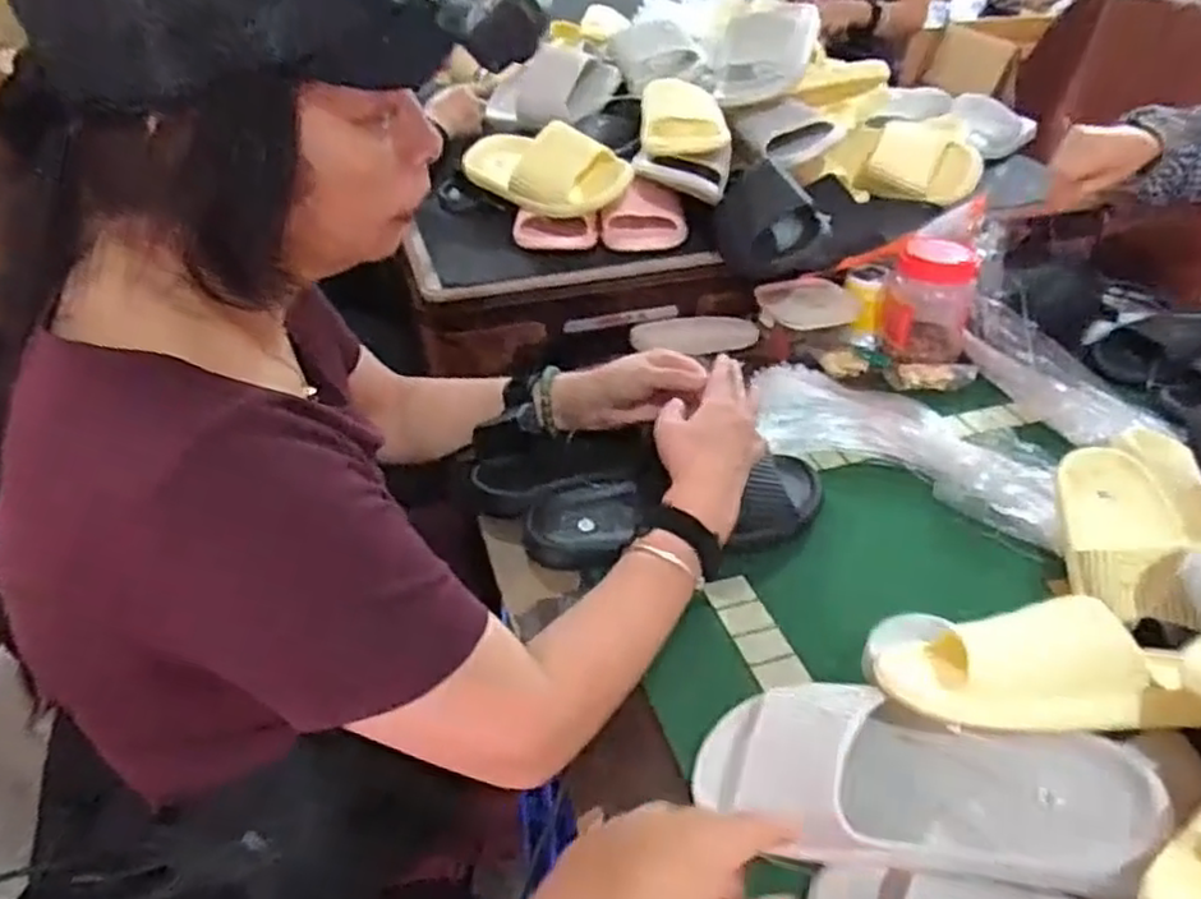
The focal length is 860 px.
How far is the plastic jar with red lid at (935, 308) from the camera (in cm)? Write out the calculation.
Edge pixels: (929, 238), (929, 363)
Real size across the view ~ 14.7 cm
Size in the image = 363 - 238 = 125 px
Distance = focal length * real size / size in the image = 860 * 14.7 / 125 = 101.1 cm
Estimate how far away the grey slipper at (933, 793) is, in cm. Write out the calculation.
Edge pixels: (694, 759), (1172, 820)
Real size across the view ~ 27.3 cm
Size in the image = sqrt((1172 - 694)**2 + (820 - 759)**2) = 482 px
Distance = focal length * real size / size in the image = 860 * 27.3 / 482 = 48.7 cm
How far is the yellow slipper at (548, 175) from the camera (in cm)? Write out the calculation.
Edge pixels: (485, 136), (615, 201)
Real size across the view ~ 17.4 cm
Size in the image = sqrt((615 - 485)**2 + (201 - 136)**2) = 145 px
Distance = focal length * real size / size in the image = 860 * 17.4 / 145 = 103.2 cm
